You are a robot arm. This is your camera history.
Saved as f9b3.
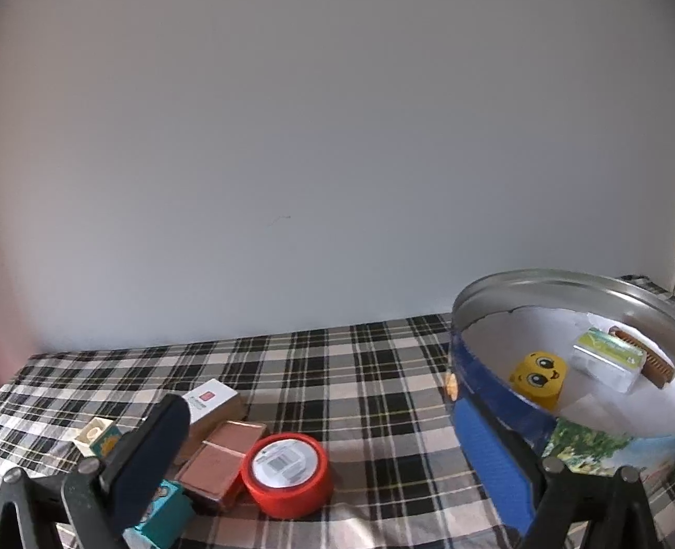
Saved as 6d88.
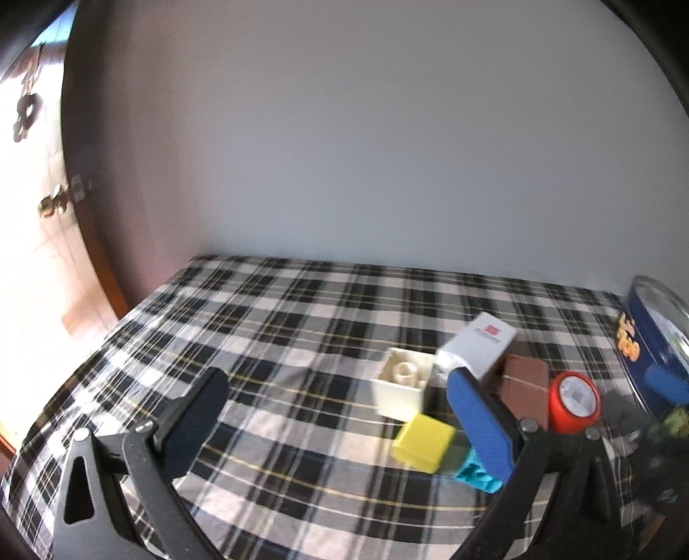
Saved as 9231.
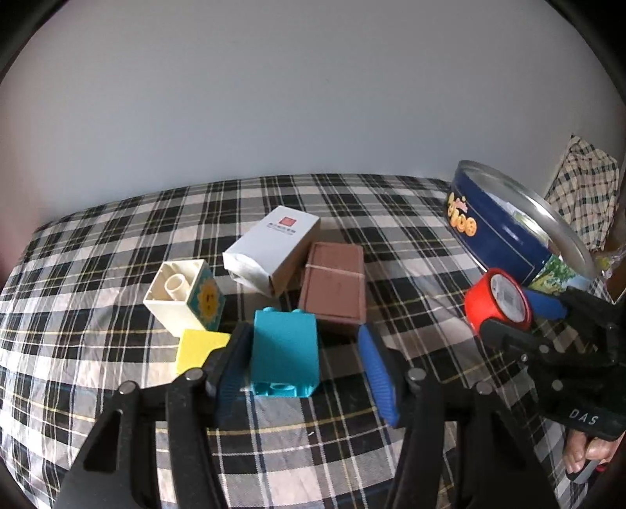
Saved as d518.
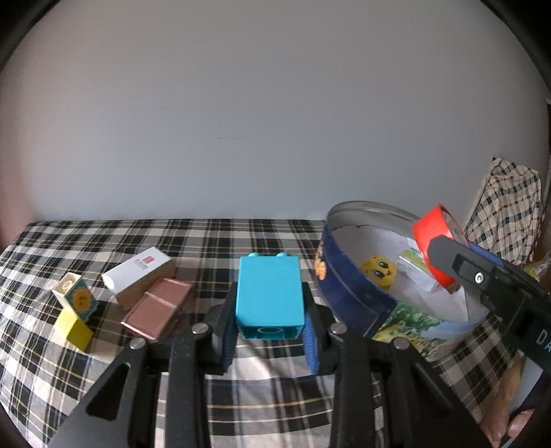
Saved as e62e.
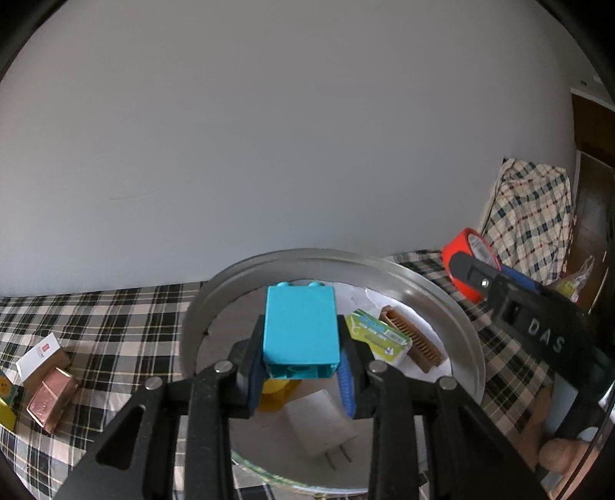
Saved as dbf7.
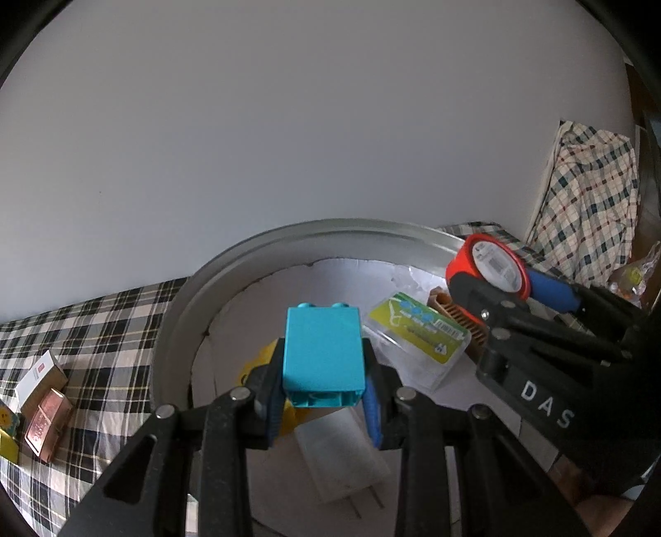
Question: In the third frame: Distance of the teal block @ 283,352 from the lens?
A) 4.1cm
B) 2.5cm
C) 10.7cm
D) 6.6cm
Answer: C

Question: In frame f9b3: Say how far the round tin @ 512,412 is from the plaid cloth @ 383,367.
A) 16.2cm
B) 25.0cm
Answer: A

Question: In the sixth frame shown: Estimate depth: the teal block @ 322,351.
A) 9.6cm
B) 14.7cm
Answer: A

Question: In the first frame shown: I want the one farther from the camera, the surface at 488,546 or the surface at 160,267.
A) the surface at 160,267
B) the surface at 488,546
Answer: A

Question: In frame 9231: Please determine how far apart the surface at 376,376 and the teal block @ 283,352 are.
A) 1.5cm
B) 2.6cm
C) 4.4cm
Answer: C

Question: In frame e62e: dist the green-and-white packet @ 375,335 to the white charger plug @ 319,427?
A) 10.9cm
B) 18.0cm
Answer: A

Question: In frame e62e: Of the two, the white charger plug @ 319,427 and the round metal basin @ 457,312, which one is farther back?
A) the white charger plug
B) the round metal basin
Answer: B

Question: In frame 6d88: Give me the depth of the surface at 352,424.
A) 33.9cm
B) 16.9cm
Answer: B

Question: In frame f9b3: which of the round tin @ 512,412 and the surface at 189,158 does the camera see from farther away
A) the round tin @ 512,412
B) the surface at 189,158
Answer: B

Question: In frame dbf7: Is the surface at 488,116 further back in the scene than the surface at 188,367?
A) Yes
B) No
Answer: A

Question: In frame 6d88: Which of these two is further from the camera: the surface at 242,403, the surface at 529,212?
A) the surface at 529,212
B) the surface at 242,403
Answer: A

